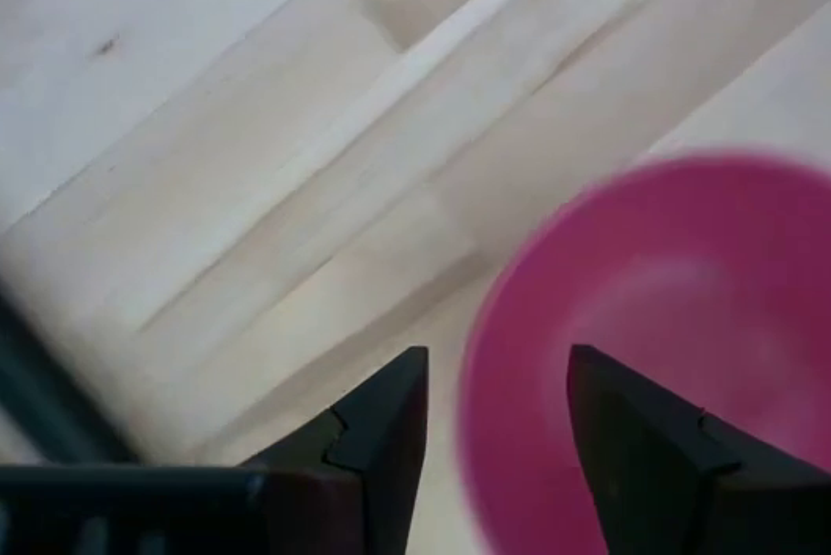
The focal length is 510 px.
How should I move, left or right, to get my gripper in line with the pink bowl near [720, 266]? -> Pretty sure it's right.
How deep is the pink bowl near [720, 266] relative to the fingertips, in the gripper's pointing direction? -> 0.079 meters along the approach axis.
